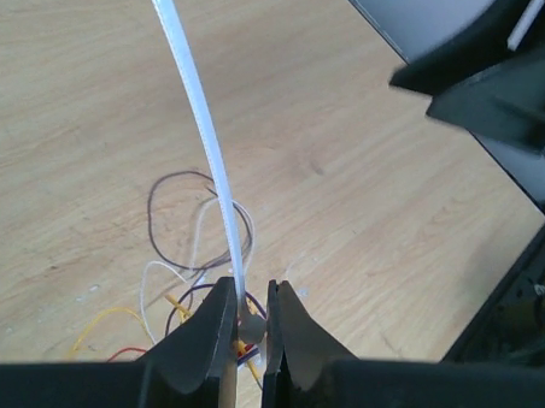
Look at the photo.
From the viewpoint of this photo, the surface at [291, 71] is 0.688 meters away.
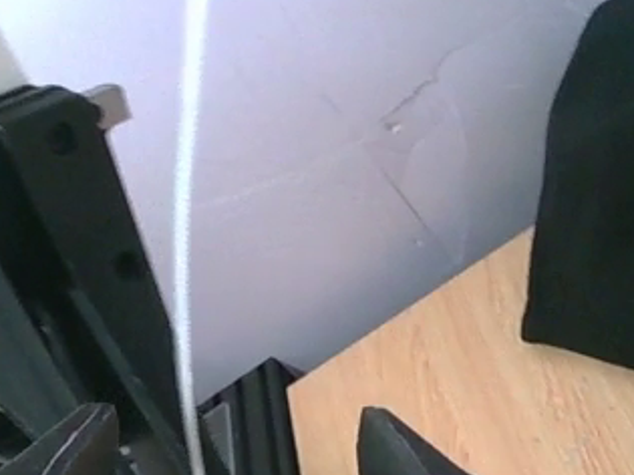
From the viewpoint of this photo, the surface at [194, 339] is 0.791 meters away.
